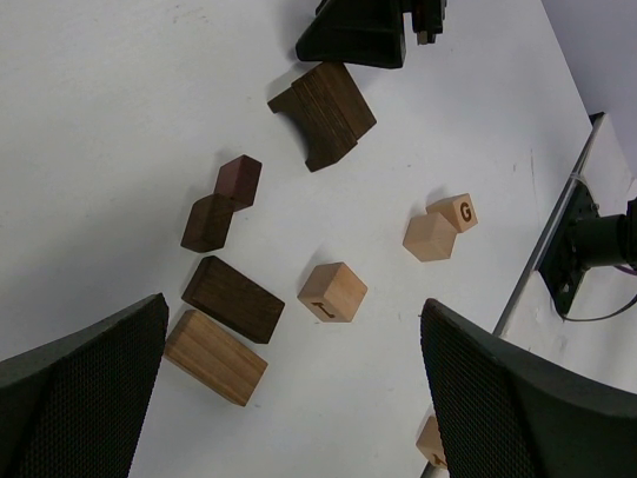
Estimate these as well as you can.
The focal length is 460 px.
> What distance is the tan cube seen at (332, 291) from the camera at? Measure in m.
0.303
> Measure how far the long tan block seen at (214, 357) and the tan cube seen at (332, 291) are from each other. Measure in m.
0.087
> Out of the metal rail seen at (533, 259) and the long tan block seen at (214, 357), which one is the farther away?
metal rail
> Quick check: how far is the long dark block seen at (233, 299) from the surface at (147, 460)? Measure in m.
0.098
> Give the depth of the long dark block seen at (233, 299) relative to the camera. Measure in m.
0.272
